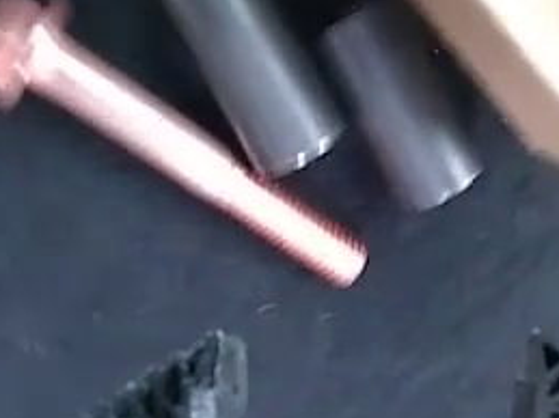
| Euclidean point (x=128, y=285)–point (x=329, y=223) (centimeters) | 3.9 |
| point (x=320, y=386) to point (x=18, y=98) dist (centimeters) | 7.9 |
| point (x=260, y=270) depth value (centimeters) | 18.5 |
